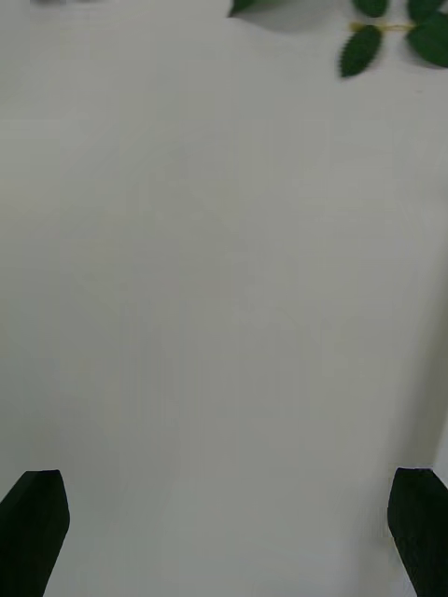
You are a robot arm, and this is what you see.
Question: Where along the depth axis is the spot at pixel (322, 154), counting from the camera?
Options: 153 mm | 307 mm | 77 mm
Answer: 307 mm

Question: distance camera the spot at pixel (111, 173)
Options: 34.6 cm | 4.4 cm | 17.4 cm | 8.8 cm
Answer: 34.6 cm

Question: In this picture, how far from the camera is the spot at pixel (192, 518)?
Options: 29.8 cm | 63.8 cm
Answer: 29.8 cm

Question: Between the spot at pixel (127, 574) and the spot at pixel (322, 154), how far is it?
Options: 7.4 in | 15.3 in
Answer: 15.3 in

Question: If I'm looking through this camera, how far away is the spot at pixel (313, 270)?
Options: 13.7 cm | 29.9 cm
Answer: 29.9 cm

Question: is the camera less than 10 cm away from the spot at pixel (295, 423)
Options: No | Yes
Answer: No

